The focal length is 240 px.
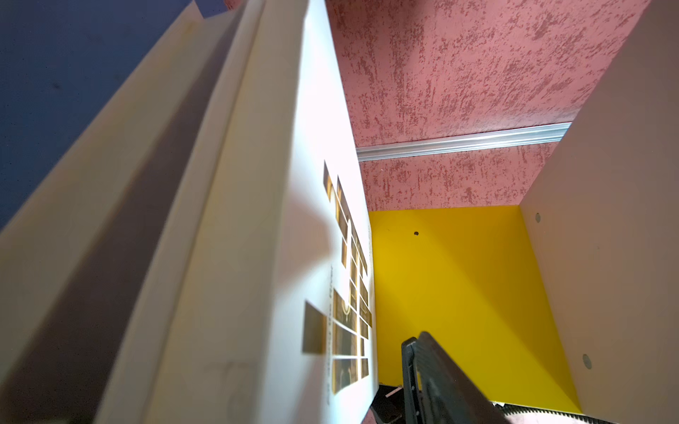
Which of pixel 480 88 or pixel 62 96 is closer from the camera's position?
pixel 62 96

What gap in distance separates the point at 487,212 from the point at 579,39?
30.2cm

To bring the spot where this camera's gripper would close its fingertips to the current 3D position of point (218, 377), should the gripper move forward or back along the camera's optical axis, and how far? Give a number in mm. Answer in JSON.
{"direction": "back", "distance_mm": 51}

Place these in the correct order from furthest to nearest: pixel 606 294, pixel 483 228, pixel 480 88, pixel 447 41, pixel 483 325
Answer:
1. pixel 480 88
2. pixel 447 41
3. pixel 483 228
4. pixel 483 325
5. pixel 606 294

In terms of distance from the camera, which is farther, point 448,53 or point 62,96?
point 448,53

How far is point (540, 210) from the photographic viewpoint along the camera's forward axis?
25.6cm

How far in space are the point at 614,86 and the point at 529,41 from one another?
278 millimetres

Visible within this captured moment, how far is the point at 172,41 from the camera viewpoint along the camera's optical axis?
0.389 ft

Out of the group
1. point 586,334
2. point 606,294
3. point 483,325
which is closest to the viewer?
point 606,294

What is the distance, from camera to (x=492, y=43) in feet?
1.206

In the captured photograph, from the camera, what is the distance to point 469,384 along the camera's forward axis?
0.067 meters

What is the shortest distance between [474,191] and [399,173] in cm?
21.7

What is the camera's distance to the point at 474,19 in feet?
1.080

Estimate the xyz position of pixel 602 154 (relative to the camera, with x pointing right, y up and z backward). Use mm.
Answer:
(196, 39, -175)

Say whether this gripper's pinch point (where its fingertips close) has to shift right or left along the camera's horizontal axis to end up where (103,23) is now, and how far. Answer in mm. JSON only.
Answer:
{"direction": "left", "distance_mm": 90}

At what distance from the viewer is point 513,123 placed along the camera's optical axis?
24.32 inches

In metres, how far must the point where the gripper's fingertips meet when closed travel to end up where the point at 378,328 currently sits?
0.179

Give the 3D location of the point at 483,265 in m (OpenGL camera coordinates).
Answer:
(0.168, -0.059, -0.274)

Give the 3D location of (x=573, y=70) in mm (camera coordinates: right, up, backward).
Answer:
(421, 233, -424)

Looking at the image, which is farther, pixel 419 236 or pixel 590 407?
pixel 419 236

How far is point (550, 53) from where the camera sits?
38.8 cm

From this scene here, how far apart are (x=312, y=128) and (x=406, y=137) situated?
683 millimetres

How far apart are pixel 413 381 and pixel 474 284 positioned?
12.9 cm

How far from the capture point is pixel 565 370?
21.8cm

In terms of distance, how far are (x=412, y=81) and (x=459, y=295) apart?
373 mm

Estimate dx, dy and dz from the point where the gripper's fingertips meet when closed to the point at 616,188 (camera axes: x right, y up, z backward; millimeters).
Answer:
(195, 65, -71)

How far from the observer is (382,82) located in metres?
0.461
